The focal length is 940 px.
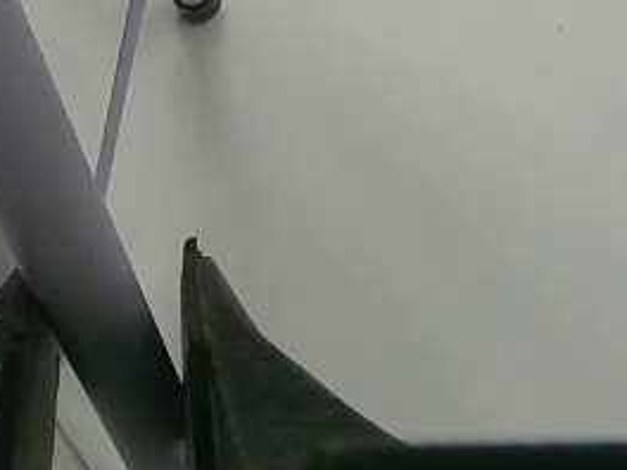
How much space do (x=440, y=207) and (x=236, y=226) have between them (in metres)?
0.078

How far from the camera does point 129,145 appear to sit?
0.360 m

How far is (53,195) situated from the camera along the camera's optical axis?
0.110m

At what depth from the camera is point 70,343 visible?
0.414ft

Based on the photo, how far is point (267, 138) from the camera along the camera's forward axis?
369 mm

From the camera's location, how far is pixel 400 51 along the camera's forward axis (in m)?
0.393

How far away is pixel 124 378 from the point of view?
0.129 meters

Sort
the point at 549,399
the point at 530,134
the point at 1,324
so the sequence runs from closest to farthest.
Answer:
the point at 1,324 → the point at 549,399 → the point at 530,134

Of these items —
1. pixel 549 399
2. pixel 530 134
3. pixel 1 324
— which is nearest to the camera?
pixel 1 324

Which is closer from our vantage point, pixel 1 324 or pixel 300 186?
pixel 1 324

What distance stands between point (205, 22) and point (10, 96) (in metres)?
0.297

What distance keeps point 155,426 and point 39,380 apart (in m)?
0.025

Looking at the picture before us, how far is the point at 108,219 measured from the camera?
12.1cm

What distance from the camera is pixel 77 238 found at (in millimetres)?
115

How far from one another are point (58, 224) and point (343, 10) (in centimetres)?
30.3

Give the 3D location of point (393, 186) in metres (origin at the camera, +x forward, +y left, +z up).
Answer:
(0.367, -0.029, 0.019)

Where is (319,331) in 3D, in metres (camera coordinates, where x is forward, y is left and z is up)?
(0.341, -0.001, -0.034)

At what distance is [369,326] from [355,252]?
28 mm

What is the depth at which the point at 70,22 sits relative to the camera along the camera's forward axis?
37.9cm

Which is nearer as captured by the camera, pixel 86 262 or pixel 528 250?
pixel 86 262

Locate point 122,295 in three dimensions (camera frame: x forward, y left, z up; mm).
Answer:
(124, 26, -8)

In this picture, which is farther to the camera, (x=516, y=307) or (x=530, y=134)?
(x=530, y=134)
